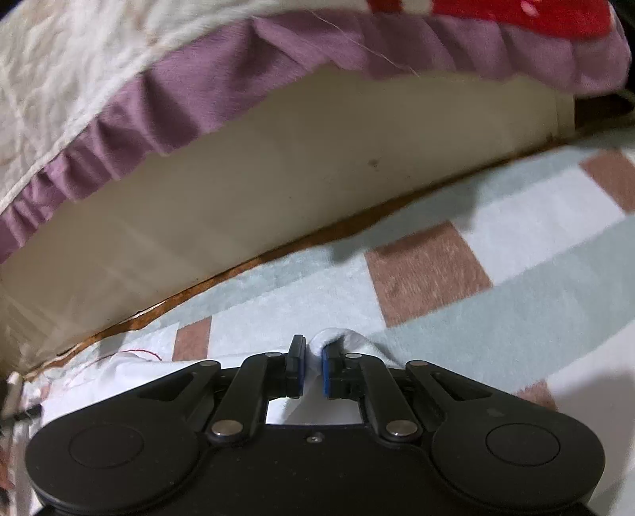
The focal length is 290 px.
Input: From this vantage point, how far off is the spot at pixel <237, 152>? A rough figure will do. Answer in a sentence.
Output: The distance from the camera to the spot at pixel <237, 152> is 0.20m.
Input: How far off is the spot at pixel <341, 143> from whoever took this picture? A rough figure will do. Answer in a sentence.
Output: The range from the camera to the spot at pixel <341, 143> is 0.20m.
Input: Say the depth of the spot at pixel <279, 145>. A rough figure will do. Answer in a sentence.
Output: From the lens, the spot at pixel <279, 145> is about 0.20m away.
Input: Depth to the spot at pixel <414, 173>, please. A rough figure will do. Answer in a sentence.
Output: The spot at pixel <414, 173> has a depth from the camera of 0.22m.
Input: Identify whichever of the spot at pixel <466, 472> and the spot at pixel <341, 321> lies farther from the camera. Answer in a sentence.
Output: Of the spot at pixel <466, 472> and the spot at pixel <341, 321>, the more remote from the camera is the spot at pixel <341, 321>.
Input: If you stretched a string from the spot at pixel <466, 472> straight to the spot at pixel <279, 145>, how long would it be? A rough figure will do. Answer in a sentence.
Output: The distance of the spot at pixel <466, 472> from the spot at pixel <279, 145> is about 0.21m.
